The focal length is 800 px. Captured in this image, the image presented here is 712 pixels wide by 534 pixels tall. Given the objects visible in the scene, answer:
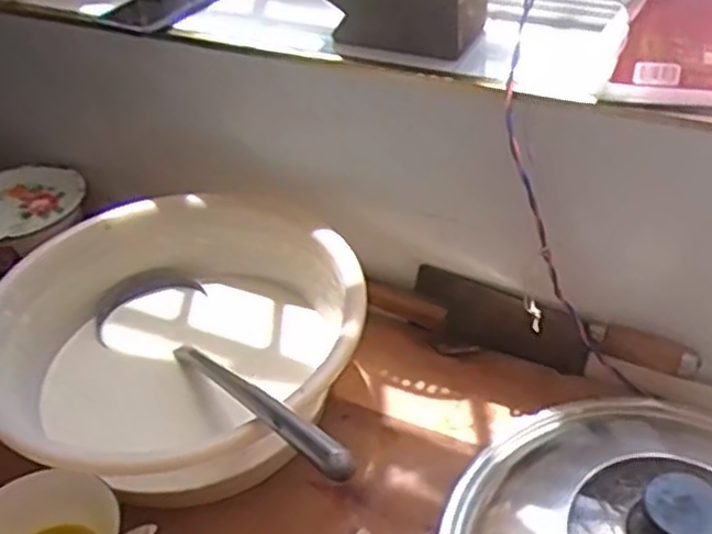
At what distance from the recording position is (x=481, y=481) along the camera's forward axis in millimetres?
728

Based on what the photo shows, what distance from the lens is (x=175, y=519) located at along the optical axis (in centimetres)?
73.1

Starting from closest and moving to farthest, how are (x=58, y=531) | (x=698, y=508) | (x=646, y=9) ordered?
(x=698, y=508)
(x=646, y=9)
(x=58, y=531)

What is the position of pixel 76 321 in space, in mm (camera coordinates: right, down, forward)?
(-306, 60, 893)

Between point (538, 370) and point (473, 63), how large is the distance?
0.33 metres

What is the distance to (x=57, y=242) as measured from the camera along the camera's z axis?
86.3cm

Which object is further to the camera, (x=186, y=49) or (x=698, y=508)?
(x=186, y=49)

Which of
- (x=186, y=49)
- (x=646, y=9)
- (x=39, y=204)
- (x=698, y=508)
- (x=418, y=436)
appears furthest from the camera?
(x=39, y=204)

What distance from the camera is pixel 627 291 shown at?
0.76m

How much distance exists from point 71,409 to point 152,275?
0.17 meters

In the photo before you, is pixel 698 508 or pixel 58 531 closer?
pixel 698 508

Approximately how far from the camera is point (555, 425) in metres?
0.77

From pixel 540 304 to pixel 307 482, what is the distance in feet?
0.90

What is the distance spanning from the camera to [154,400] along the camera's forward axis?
33.46 inches

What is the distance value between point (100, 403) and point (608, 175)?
1.832 ft

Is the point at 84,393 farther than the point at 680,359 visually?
Yes

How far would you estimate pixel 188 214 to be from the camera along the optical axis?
900 millimetres

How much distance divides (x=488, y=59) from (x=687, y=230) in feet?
0.87

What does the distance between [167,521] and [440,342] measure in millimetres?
340

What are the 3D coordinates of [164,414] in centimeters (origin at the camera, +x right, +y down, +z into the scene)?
(-19.8, 15.3, 84.0)

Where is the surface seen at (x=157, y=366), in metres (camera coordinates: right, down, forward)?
(-0.208, 0.105, 0.855)

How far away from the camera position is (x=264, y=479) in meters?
0.74

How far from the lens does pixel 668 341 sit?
0.78m
